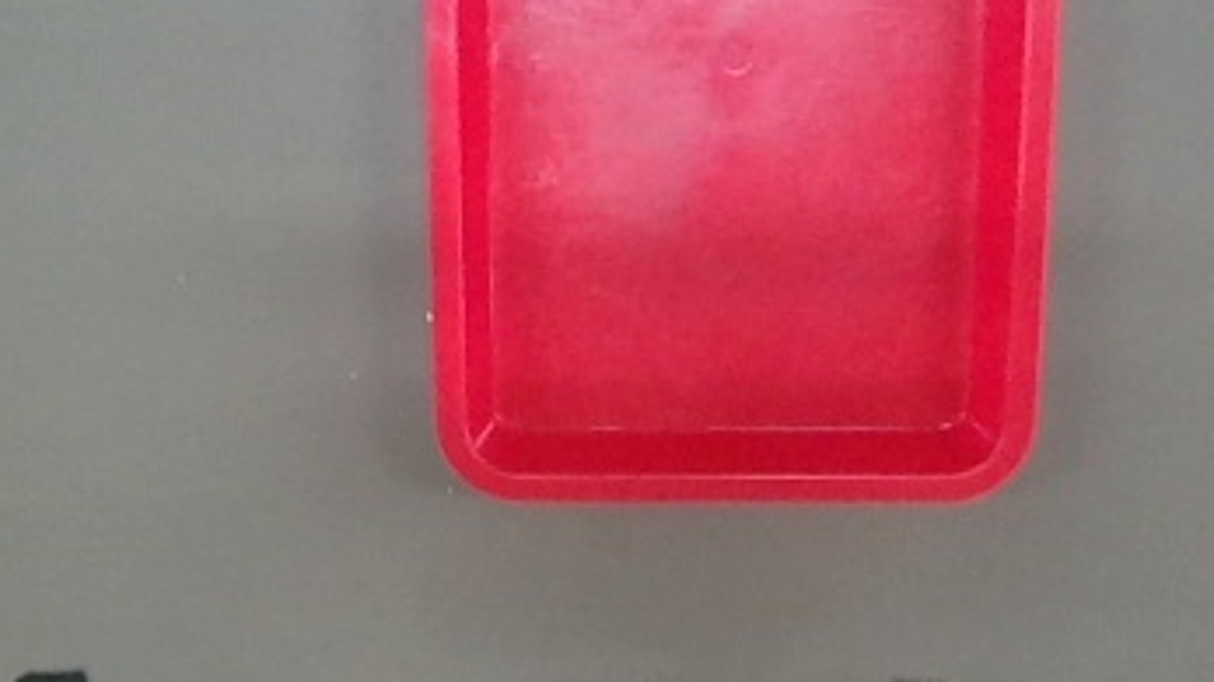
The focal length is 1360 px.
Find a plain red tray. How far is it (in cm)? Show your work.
Position in the image: (743, 110)
Edges: (428, 110), (1054, 110)
Span in pixels = 1054 - 428 = 626 px
Real span ≈ 26.3 cm
Distance from the camera = focal length × real span / span in pixels = 1360 × 26.3 / 626 = 57.1 cm
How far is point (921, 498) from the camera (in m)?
0.597
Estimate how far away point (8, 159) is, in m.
0.611
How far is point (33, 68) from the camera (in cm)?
60.3
